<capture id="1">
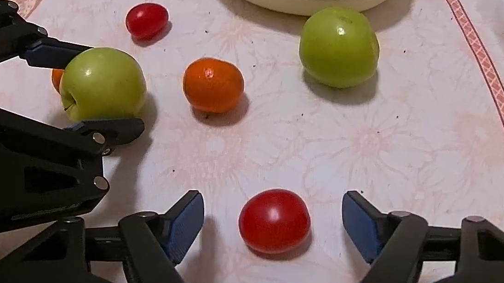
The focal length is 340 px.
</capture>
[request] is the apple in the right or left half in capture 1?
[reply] right
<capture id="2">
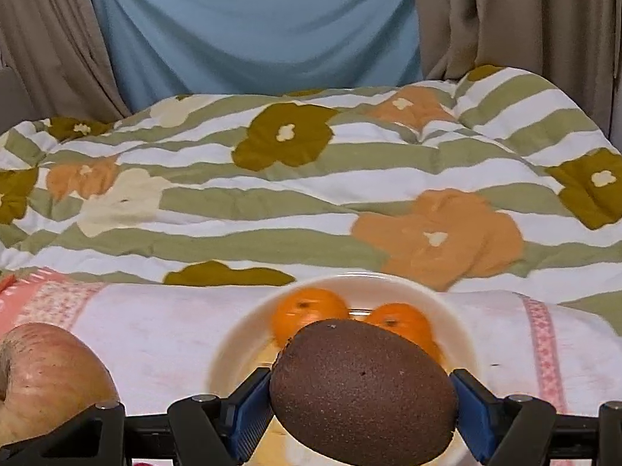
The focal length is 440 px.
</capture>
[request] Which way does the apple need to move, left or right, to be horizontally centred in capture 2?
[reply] right
